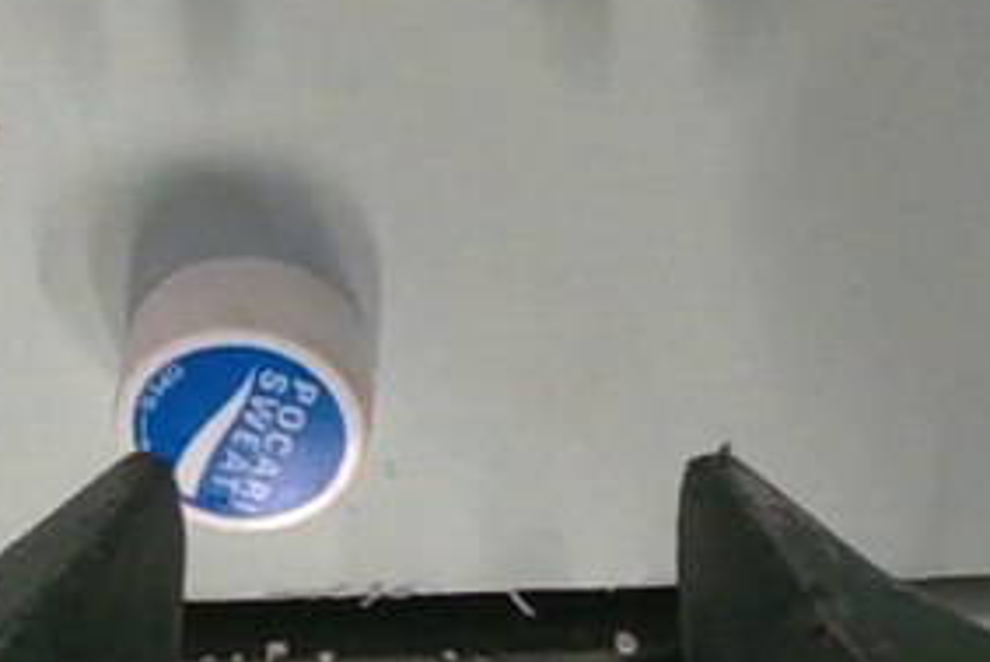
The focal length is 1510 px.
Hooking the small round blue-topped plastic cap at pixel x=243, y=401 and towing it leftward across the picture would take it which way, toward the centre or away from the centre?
Away from the centre.
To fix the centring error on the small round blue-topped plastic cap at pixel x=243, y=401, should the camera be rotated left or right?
Left.
